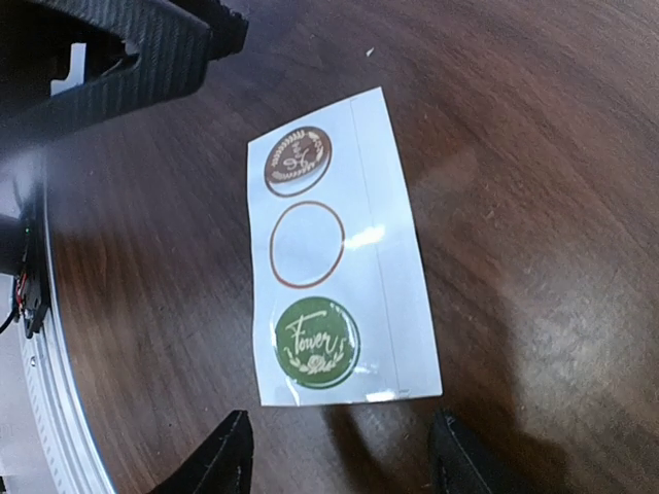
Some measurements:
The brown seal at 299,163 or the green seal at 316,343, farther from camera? For the brown seal at 299,163 versus the green seal at 316,343, the deeper object is the brown seal.
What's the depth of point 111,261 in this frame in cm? The range from the camera to point 111,261 is 19.7 cm.
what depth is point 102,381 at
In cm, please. In this image, the depth of point 102,381 is roughly 18.1 cm.
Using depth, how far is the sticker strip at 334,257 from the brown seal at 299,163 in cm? The distance separating the sticker strip at 334,257 and the brown seal at 299,163 is roughly 4.4 cm.
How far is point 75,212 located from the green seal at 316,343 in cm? The real-world distance between point 75,212 and the green seal at 316,343 is approximately 26.3 cm.
